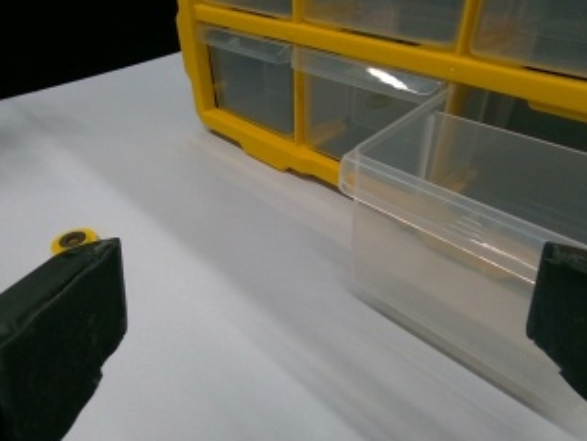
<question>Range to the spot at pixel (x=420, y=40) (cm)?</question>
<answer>From the lens, the spot at pixel (x=420, y=40) is about 24 centimeters away.</answer>
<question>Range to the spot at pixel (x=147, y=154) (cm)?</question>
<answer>From the lens, the spot at pixel (x=147, y=154) is about 39 centimeters away.</answer>
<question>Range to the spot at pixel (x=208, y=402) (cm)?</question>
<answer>From the lens, the spot at pixel (x=208, y=402) is about 20 centimeters away.</answer>
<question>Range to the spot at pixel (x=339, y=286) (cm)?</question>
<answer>From the lens, the spot at pixel (x=339, y=286) is about 25 centimeters away.</answer>
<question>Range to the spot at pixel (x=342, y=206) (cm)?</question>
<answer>From the lens, the spot at pixel (x=342, y=206) is about 32 centimeters away.</answer>
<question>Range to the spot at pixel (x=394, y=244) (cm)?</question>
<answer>From the lens, the spot at pixel (x=394, y=244) is about 19 centimeters away.</answer>
